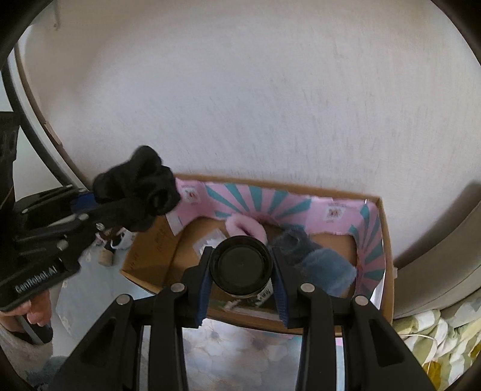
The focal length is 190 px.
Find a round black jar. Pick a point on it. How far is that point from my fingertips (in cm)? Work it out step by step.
Where the fingertips would meet: at (241, 252), depth: about 12.9 cm
Round black jar: at (242, 268), depth: about 9.7 cm
Ahead = object depth - fingertip depth = 9.7 - 12.9 = -3.2 cm
Right of the fingertips: about 0.0 cm
Down from the fingertips: about 0.0 cm
Straight-line distance = sqrt(ahead^2 + right^2 + down^2) = sqrt((-3.2)^2 + 0.0^2 + 0.0^2) = 3.2 cm
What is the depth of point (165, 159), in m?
0.320
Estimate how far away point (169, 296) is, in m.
0.065
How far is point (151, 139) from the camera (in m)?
0.293
